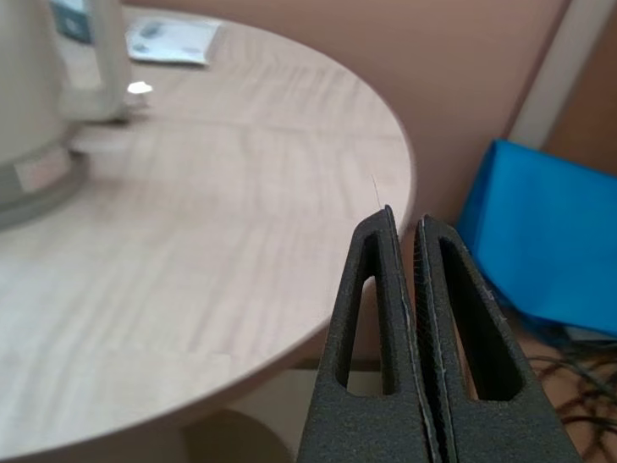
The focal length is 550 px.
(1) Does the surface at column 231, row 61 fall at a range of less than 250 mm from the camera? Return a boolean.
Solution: False
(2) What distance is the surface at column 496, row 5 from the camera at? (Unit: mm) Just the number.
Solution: 708
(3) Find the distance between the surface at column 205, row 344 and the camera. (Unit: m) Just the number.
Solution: 0.334
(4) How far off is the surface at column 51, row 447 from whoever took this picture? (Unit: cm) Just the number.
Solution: 28.3
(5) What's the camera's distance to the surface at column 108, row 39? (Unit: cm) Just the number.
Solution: 36.7
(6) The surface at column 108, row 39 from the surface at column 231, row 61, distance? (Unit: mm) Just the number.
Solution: 234
